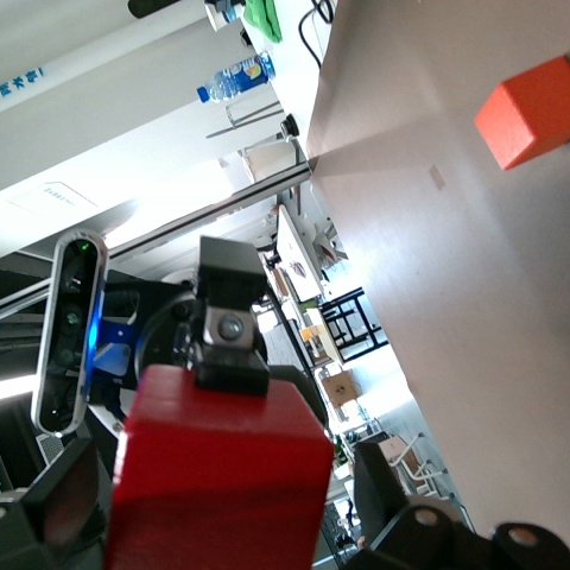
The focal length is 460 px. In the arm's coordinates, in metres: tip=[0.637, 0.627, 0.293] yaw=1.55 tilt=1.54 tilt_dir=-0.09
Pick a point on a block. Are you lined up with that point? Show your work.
Block: pixel (215, 480)
Where the gripper would land if lowered straight down: right of the picture
Gap right in the picture ≈ -0.012 m
Gap up in the picture ≈ 0.046 m
Picture right, in the arm's axes = (cos(yaw), sin(yaw)) = (cos(1.55), sin(1.55)) = (0.021, 1.000)
Picture up, in the arm's axes = (-sin(yaw), cos(yaw)) = (-1.000, 0.021)
Move = gap right × picture right + gap up × picture up = -0.012 × (0.021, 1.000) + 0.046 × (-1.000, 0.021) = (-0.046, -0.011) m
New position = tip + move = (0.637, 0.627) + (-0.046, -0.011) = (0.591, 0.616) m
Distance to move = √((-0.046)² + (-0.011)²) = 0.047 m
Lined up (within 0.02 m)? 0.047 ≥ 0.02, so no
